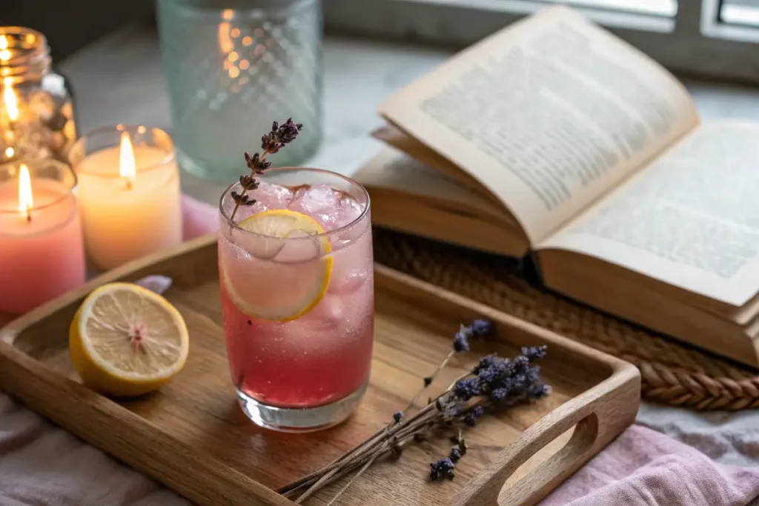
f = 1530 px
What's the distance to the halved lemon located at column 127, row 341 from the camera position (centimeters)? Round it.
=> 78 centimetres.
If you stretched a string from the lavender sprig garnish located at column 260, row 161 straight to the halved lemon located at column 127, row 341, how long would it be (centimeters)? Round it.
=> 14 centimetres.
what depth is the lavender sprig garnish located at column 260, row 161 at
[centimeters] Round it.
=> 69 centimetres.
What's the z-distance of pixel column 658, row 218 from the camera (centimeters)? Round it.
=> 86 centimetres.
